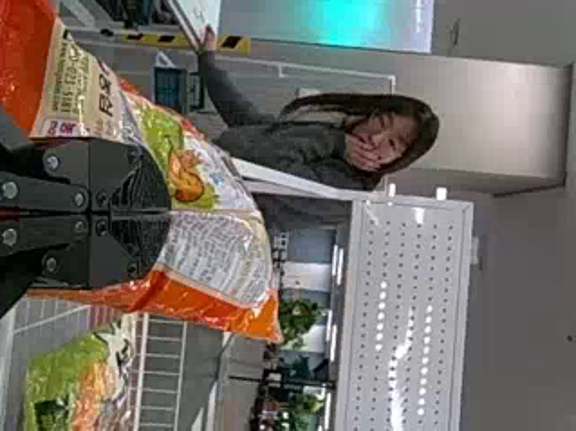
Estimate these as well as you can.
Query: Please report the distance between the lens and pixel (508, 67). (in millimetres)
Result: 2242
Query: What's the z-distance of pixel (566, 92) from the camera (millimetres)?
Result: 2245
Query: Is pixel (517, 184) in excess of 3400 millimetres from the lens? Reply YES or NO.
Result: NO
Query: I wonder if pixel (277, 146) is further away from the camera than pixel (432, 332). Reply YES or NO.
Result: YES
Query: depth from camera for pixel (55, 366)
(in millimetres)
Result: 383
